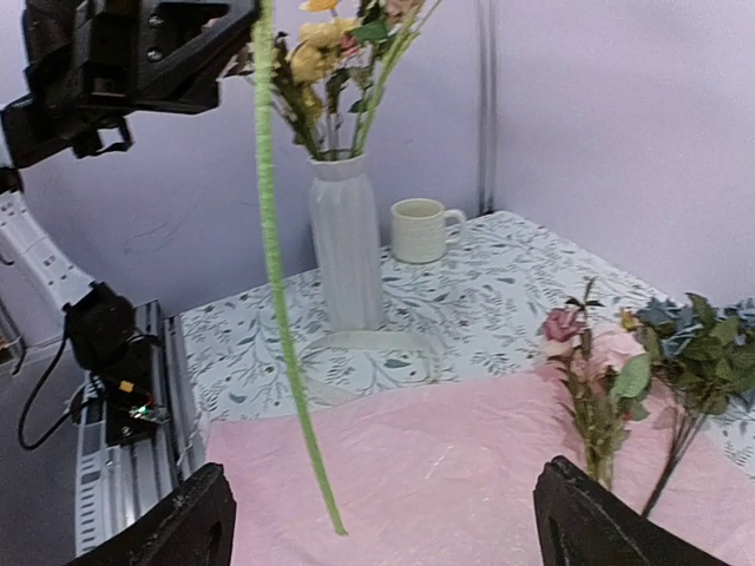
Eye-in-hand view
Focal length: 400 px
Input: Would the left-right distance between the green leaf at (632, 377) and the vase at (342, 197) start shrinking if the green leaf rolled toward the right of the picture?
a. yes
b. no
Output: b. no
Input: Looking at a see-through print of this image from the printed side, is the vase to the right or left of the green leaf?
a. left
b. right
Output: a. left
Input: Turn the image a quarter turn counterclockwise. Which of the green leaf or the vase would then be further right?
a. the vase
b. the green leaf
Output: b. the green leaf
